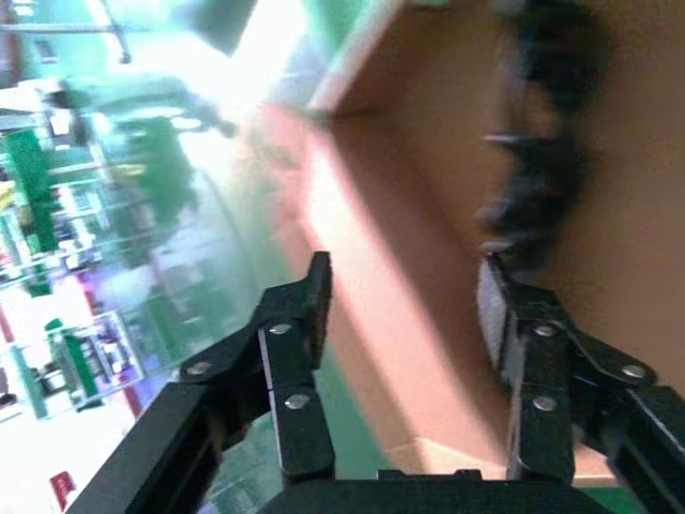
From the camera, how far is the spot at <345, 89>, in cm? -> The spot at <345, 89> sits about 28.8 cm away.
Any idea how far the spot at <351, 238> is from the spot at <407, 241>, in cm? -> 11.5 cm
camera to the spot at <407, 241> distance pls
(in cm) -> I'd estimate 28.8 cm.
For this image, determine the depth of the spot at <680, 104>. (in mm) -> It's 175 mm away.
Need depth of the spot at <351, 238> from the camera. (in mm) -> I'd estimate 399 mm.
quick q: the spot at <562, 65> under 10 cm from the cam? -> No.
